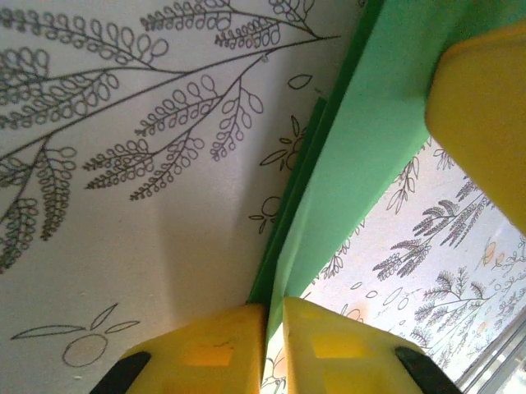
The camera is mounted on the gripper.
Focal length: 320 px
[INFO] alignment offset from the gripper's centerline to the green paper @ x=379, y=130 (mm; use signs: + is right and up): (+28, +51)
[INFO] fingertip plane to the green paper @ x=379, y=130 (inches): 0.5
